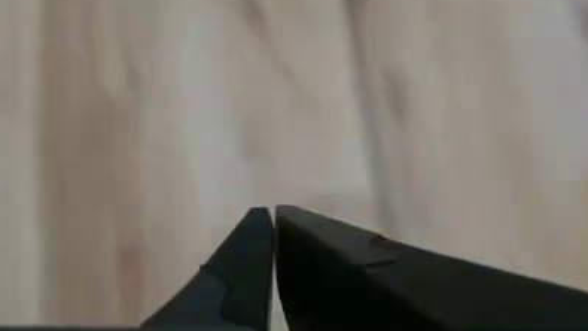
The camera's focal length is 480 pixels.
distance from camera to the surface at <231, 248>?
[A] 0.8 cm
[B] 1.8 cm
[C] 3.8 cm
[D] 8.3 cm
[D]
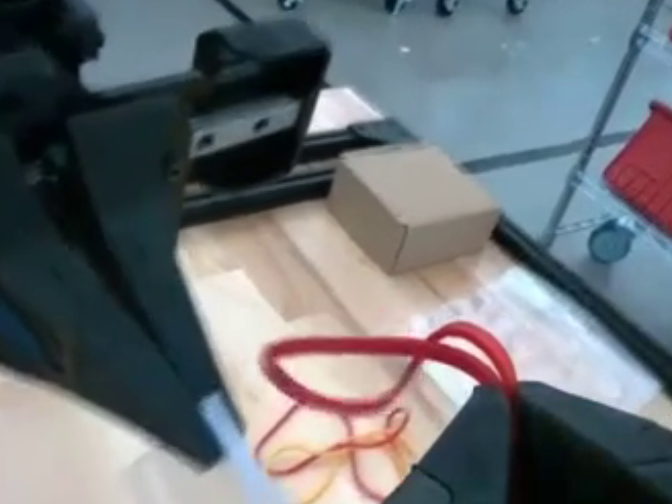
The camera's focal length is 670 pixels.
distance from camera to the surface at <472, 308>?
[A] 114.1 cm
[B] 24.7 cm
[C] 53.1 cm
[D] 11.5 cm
[C]
